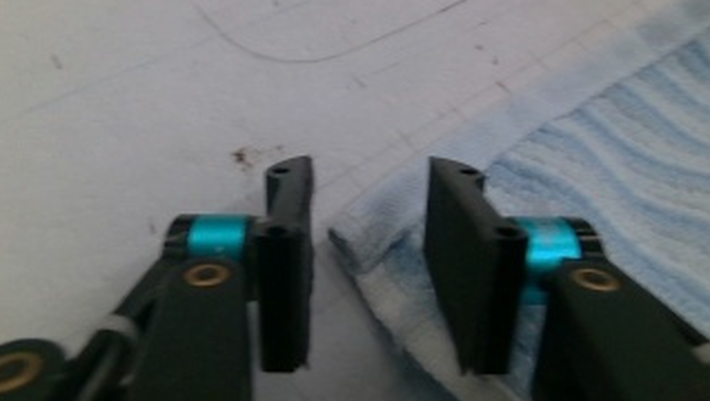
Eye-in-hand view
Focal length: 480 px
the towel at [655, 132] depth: 14.5 cm
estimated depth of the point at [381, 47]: 14.8 cm
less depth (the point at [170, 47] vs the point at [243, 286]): the point at [243, 286]
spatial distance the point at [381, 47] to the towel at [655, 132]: 8.3 cm
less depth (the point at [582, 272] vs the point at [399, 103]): the point at [582, 272]
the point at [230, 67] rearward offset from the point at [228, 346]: 7.6 cm
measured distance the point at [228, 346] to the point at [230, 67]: 9.6 cm
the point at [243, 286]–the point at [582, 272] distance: 4.9 cm
